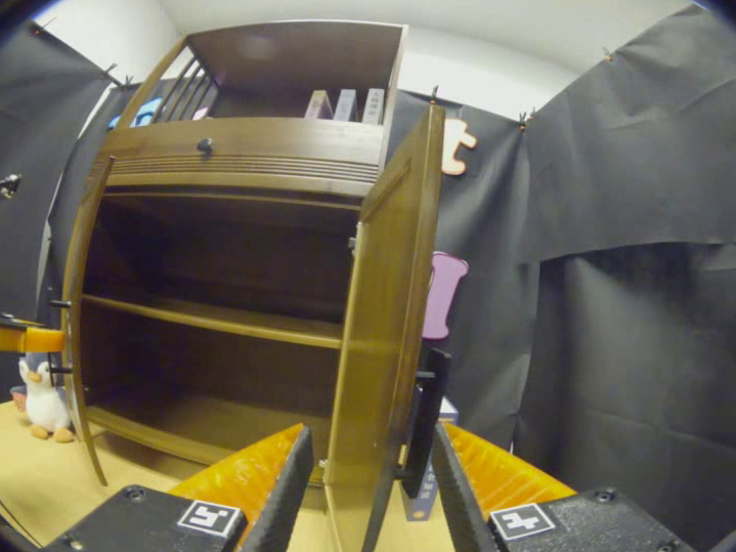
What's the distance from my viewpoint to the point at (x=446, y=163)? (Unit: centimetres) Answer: 117.3 centimetres
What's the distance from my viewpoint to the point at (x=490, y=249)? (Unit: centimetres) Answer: 115.7 centimetres
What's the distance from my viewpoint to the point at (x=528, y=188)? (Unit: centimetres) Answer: 120.6 centimetres
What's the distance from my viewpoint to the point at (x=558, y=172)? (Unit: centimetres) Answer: 94.0 centimetres
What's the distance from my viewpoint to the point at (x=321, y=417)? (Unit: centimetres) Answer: 75.8 centimetres
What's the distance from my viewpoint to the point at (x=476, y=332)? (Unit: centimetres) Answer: 113.0 centimetres
